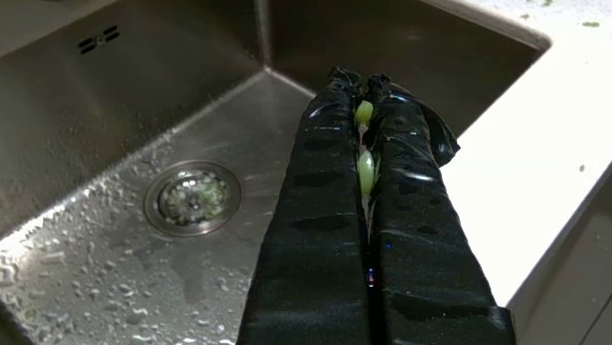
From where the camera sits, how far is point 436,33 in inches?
24.87

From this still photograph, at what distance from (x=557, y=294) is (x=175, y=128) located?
1.758 ft

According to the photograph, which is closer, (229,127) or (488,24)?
(488,24)

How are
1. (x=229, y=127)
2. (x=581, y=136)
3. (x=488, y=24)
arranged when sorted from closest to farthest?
(x=581, y=136) → (x=488, y=24) → (x=229, y=127)

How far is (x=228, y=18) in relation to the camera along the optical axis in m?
0.763

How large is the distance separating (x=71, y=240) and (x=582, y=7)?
0.601 metres

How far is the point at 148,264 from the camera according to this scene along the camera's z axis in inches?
25.47

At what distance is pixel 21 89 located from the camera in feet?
1.946

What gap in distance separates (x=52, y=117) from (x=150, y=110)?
13.5 centimetres

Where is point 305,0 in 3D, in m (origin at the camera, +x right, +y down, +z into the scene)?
(-0.001, -0.221, 0.743)

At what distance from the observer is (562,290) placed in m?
0.726

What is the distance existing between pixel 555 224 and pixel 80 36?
499 mm

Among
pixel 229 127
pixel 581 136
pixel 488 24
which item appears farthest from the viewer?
pixel 229 127

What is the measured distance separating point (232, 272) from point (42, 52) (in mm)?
305

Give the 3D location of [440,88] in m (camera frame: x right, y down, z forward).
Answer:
(0.155, -0.097, 0.669)

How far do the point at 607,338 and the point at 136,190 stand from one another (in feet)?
2.005

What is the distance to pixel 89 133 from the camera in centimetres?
68.6

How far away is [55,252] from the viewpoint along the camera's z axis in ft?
2.142

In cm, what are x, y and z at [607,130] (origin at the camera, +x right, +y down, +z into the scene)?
(23.6, -3.3, 45.7)

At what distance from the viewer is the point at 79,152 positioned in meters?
0.688

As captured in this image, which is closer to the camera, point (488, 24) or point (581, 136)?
point (581, 136)

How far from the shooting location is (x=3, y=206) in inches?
25.22

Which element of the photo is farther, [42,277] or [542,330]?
[542,330]
